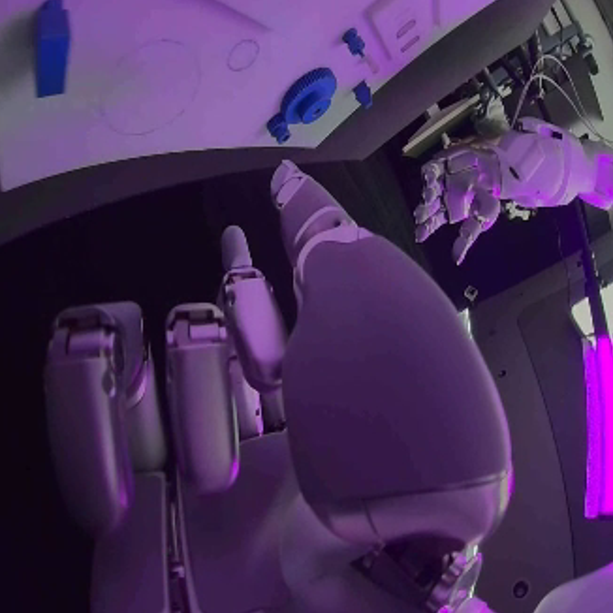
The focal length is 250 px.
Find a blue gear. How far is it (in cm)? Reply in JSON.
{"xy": [311, 94], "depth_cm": 21.7}
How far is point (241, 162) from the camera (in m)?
0.307
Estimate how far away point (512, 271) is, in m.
2.301
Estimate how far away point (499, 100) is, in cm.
106.4
